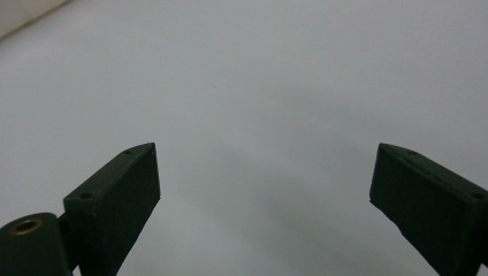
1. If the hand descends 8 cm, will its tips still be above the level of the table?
No
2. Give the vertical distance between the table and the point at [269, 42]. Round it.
0 cm
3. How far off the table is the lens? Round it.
15 cm
